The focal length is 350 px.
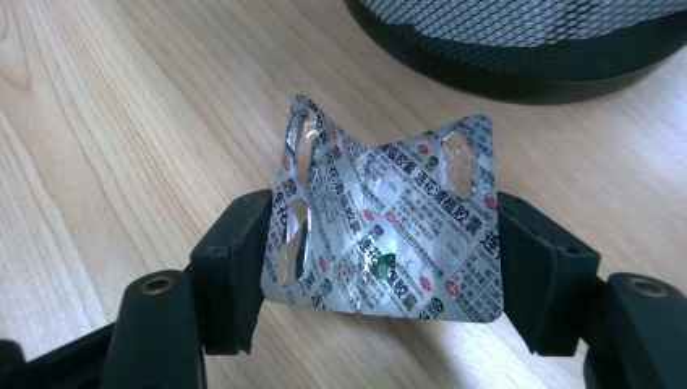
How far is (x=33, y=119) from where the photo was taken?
156 mm

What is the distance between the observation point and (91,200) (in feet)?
0.460

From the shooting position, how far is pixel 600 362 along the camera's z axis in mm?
64

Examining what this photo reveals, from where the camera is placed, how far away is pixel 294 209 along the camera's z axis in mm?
87

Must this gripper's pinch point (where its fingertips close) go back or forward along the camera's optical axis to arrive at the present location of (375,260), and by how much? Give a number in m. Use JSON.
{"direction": "back", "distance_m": 0.027}

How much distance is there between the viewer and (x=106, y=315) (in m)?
0.122

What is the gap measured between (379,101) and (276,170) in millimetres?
57

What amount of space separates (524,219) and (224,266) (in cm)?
6.6

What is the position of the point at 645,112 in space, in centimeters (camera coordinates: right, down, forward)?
(13.7, -3.7, 15.8)

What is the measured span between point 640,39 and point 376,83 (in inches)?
4.50

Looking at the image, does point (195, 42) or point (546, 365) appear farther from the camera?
point (195, 42)

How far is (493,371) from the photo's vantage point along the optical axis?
115mm

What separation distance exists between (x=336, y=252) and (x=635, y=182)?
0.444ft

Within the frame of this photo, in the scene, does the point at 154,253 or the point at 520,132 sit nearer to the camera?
the point at 154,253

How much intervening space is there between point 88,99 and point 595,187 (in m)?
0.224

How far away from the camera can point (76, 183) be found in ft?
0.469

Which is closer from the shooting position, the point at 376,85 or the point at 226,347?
the point at 226,347

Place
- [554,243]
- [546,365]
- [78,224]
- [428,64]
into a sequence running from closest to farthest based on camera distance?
[554,243]
[546,365]
[78,224]
[428,64]

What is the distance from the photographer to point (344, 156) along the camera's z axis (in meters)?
0.097

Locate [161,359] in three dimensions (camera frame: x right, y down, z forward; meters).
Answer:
(-0.025, 0.023, 0.049)

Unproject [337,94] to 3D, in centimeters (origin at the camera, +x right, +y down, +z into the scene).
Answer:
(-0.2, -4.5, 16.1)

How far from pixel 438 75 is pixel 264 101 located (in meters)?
0.080

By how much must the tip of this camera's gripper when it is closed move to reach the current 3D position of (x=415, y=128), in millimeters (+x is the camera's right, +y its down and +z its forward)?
(23, -35, 41)

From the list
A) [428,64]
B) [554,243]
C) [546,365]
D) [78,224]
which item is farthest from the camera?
[428,64]

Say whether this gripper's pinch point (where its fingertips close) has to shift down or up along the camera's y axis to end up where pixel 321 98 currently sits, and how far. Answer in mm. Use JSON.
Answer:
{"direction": "up", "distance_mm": 50}

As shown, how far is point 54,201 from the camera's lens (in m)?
0.140

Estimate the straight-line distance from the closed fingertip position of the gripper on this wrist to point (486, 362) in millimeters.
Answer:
63
